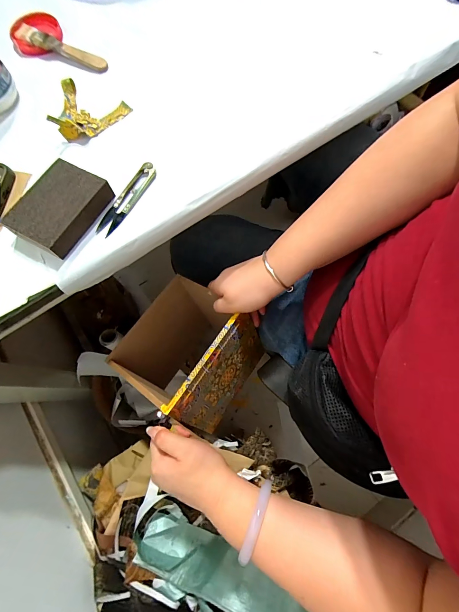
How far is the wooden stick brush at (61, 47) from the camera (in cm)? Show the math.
Opposite edges: (17, 29), (107, 69)
Physical span across the line of sight ≈ 13.6 cm
Span in pixels = √((107 − 17)² + (69 − 29)²) = 98 px
Focal length ≈ 290 px
Distance from the camera = focal length × physical span ÷ span in pixels = 290 × 13.6 ÷ 98 = 40.2 cm
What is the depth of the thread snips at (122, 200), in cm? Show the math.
Opposite edges: (151, 163), (97, 233)
Physical span across the line of sight ≈ 10.2 cm
Span in pixels = √((151 − 97)² + (233 − 163)²) = 88 px
Distance from the camera = focal length × physical span ÷ span in pixels = 290 × 10.2 ÷ 88 = 33.6 cm
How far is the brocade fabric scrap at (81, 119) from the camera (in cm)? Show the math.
Opposite edges: (61, 80), (131, 112)
Physical span across the line of sight ≈ 9.8 cm
Span in pixels = √((131 − 61)² + (112 − 80)²) = 77 px
Distance from the camera = focal length × physical span ÷ span in pixels = 290 × 9.8 ÷ 77 = 36.9 cm
